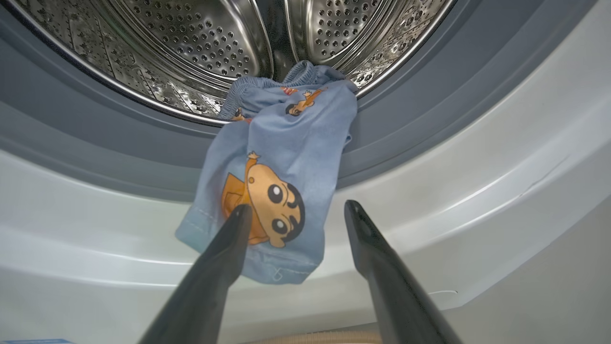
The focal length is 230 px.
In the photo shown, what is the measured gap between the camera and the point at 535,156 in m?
0.154

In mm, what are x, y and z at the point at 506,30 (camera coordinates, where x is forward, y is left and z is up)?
(118, -106, 71)

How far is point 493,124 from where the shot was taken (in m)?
0.137

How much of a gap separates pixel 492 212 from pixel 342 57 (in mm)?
390

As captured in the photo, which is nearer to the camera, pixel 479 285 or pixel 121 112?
pixel 121 112

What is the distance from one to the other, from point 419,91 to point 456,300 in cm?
33.3

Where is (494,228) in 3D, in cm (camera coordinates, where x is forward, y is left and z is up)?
(18.2, -15.0, -4.9)

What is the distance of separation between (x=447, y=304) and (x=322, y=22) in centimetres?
50.6

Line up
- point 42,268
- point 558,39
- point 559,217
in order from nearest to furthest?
point 558,39 < point 42,268 < point 559,217

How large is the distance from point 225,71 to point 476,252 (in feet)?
1.577

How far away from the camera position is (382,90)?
19.2 centimetres

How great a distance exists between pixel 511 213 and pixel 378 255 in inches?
6.32

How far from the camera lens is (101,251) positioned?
0.509ft

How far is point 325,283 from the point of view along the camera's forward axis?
0.661ft

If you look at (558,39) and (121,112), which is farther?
(121,112)

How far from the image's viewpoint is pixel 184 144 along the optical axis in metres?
0.172

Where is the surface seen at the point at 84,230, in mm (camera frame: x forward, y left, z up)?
(141, 136, -40)

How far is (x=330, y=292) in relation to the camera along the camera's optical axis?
0.717 feet

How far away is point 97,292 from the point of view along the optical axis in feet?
0.516

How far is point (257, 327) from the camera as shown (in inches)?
9.99

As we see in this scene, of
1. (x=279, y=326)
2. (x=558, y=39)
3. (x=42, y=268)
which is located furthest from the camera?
(x=279, y=326)

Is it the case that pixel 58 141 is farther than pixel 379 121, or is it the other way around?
pixel 379 121

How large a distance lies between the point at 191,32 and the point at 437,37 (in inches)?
16.24
